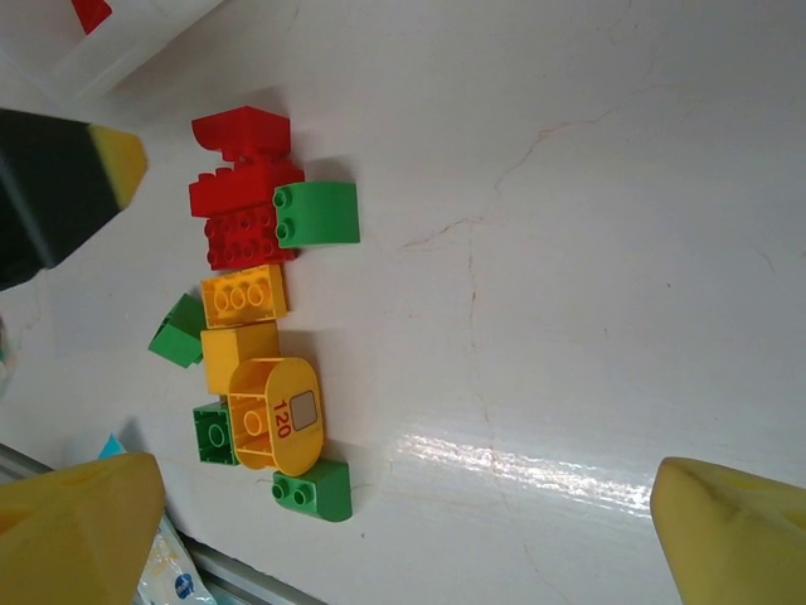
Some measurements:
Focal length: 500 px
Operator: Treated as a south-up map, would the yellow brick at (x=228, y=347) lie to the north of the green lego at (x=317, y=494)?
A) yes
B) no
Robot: B
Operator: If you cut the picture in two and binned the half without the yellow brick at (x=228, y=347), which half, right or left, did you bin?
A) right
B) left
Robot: A
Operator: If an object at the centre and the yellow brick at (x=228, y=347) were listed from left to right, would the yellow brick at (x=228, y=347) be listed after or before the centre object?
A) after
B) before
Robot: B
